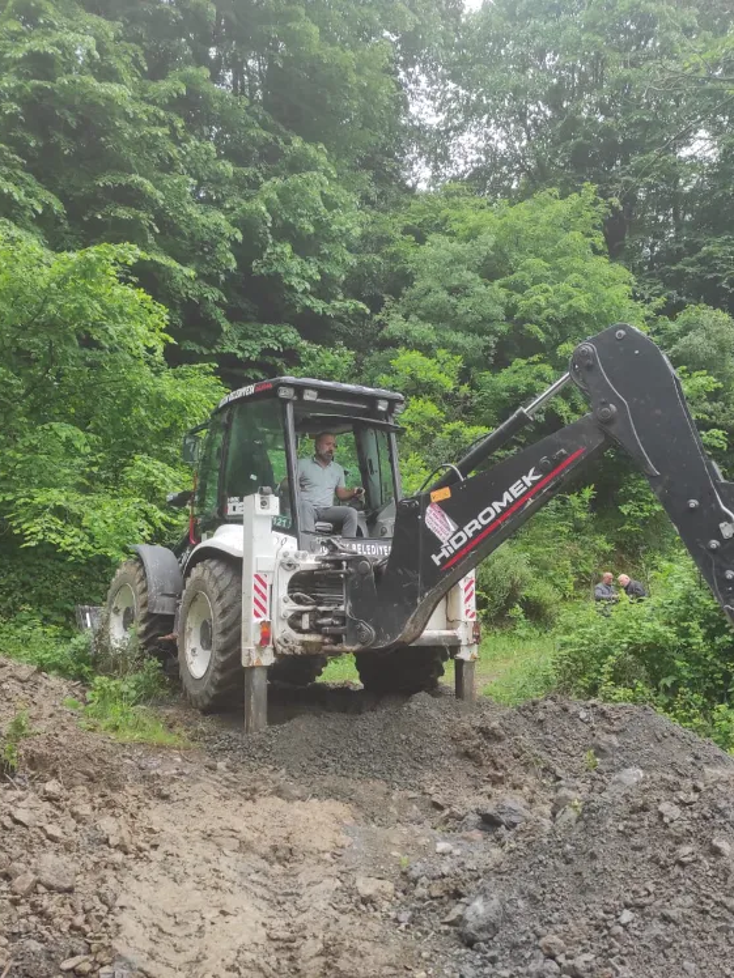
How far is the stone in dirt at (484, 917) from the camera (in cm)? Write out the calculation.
Opposite edges: (482, 895), (482, 942)
Physical span ≈ 16.7 cm
Span in the image = 942 - 895 = 47 px
Focal length ≈ 900 px
Distance from the camera = focal length * physical span / span in the image = 900 * 16.7 / 47 = 319.8 cm
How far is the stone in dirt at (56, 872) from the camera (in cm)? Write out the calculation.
Opposite edges: (36, 872), (77, 872)
Physical span ≈ 14.8 cm
Span in the image = 77 - 36 = 41 px
Distance from the camera = focal length * physical span / span in the image = 900 * 14.8 / 41 = 324.9 cm
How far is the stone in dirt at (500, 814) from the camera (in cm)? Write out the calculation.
Opposite edges: (478, 815), (529, 814)
Physical span ≈ 24.1 cm
Span in the image = sqrt((529 - 478)^2 + (815 - 814)^2) = 51 px
Distance from the camera = focal length * physical span / span in the image = 900 * 24.1 / 51 = 425.3 cm
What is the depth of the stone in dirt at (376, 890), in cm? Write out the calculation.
Opposite edges: (354, 887), (394, 891)
Physical span ≈ 15.8 cm
Span in the image = sqrt((394 - 354)^2 + (891 - 887)^2) = 40 px
Distance from the camera = focal length * physical span / span in the image = 900 * 15.8 / 40 = 355.5 cm
